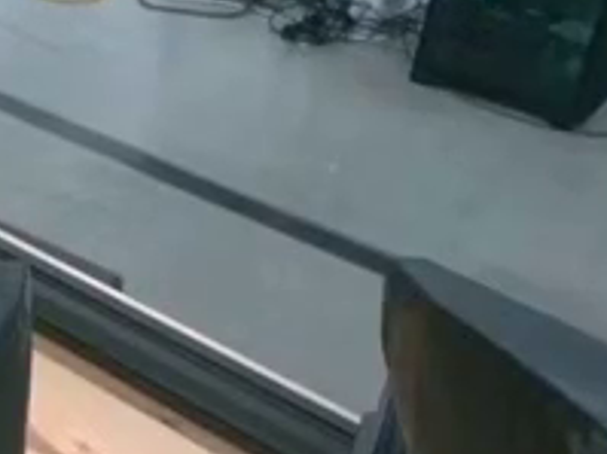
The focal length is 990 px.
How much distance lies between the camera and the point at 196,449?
36.5cm

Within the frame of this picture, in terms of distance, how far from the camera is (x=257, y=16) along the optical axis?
10.127ft

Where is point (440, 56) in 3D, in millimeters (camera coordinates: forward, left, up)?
(2852, -370, 481)

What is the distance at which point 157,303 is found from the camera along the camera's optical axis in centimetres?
182.8

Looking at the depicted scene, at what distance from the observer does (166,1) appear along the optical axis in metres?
3.057

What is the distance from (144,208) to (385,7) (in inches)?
55.76

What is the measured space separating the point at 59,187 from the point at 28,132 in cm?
24.9

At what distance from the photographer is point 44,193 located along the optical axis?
2.051 meters

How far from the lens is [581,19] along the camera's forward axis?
2.669m

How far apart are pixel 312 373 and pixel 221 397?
4.603 feet

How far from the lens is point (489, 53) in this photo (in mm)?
2796

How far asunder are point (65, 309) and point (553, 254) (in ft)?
6.401

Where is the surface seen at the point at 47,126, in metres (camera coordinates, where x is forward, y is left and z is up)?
(2.283, 0.609, 0.236)

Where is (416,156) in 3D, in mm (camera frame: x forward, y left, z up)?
(2504, -261, 175)

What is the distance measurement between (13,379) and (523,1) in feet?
9.020

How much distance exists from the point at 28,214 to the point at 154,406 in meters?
1.679

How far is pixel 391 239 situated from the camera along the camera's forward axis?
216.6 cm

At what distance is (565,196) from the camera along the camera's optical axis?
2.464m
